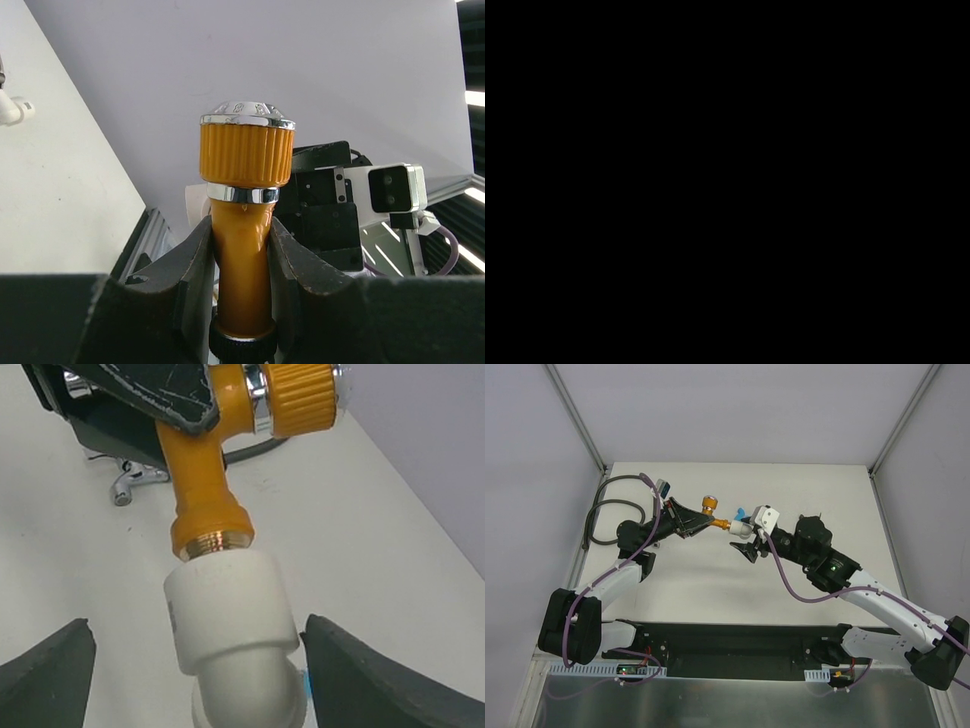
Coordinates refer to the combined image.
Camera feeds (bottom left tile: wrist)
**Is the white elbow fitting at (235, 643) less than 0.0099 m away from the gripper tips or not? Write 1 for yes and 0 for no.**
0

